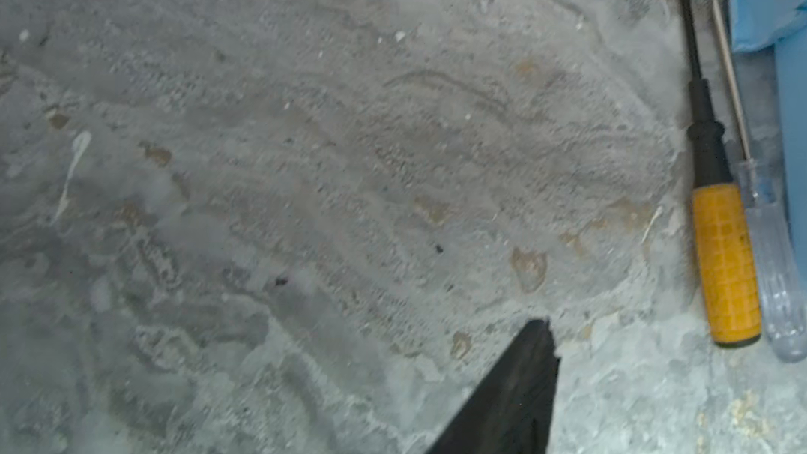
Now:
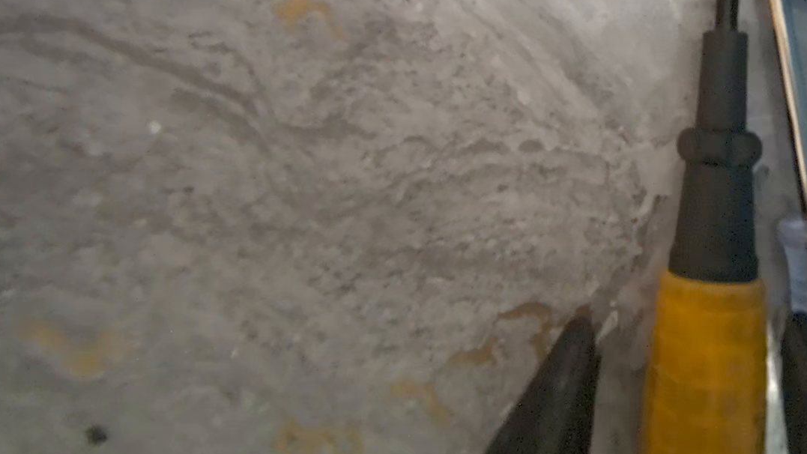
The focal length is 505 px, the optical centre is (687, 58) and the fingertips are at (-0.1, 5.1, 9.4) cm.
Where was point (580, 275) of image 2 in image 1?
[644, 188]
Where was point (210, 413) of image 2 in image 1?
[484, 243]
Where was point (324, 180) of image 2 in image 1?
[534, 140]
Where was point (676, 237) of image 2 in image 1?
[693, 170]
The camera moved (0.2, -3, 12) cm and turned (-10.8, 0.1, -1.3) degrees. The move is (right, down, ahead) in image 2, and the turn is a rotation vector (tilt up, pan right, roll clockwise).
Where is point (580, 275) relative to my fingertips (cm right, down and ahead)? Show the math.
Match in image 1: (644, 188)
Lens distortion: small
Corrected for the turn = (644, 188) rotated by (10.8, -0.1, 1.3) degrees = (643, 89)
Disparity in y = 89 - 275 = -186 px
Pixels from centre = 89 - 58 = 31 px
Depth = (focal length * move down - pixels from centre * move ahead) / disparity = (505 * (-3) - 31 * 12) / (-186) = (-1515 - 372) / (-186) = -1887 / (-186) = 10.1 cm
Right of the camera ~ -2.1 cm
Down from the camera ~ 4.1 cm
Offset = (right, down, depth) - fingertips = (-2.1, 4.1, 10.1) - (-0.1, 5.1, 9.4) = (-2.0, -1.0, 0.7) cm
Between the fingers? maybe
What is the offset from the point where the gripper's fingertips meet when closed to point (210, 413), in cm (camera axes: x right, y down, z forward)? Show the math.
Match in image 1: (484, 243)
Lens distortion: small
Corrected for the turn = (484, 243) rotated by (10.8, -0.1, 1.3) degrees = (490, 137)
Disparity in x = 490 - 210 = 280 px
Pixels from centre = 490 - 687 = -197 px
Depth = (focal length * move right - pixels from centre * move ahead) / disparity = (505 * 0.2 - (-197) * 12) / 280 = (101 - (-2364)) / 280 = 2465 / 280 = 8.8 cm
Right of the camera ~ -8.3 cm
Down from the camera ~ 5.8 cm
Offset = (right, down, depth) - fingertips = (-8.3, 5.8, 8.8) - (-0.1, 5.1, 9.4) = (-8.2, 0.7, -0.6) cm
Between the fingers? no
